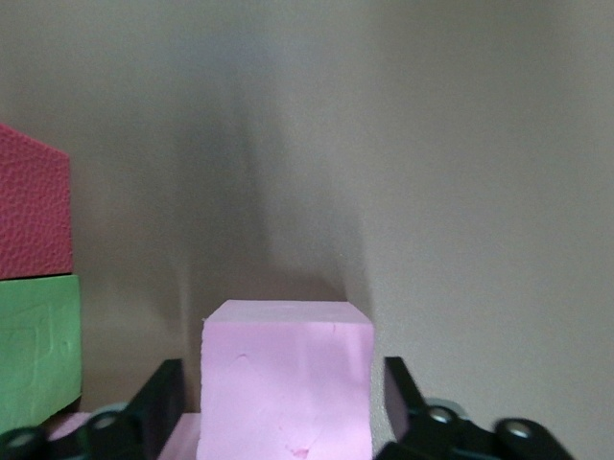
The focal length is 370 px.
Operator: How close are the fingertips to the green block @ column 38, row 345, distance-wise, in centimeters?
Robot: ~10.1 cm
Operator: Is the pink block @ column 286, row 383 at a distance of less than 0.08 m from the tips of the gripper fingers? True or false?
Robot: True
